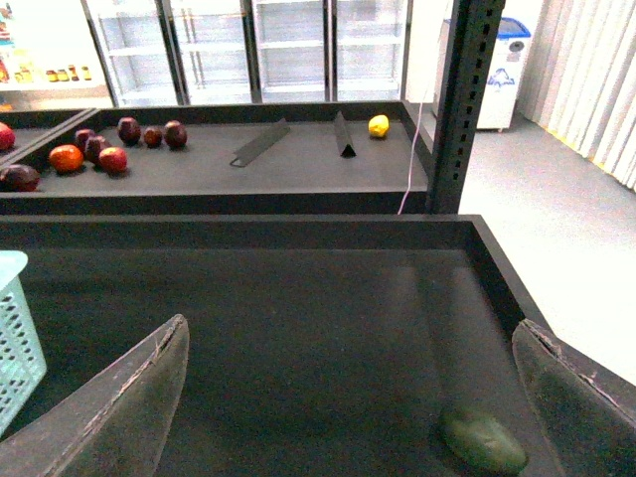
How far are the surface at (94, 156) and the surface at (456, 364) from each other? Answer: 1170 mm.
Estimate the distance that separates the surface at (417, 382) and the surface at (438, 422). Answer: 66 mm.
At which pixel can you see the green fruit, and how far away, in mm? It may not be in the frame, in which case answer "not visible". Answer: (483, 441), 431 mm
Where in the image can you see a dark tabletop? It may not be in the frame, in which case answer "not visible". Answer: (297, 319)
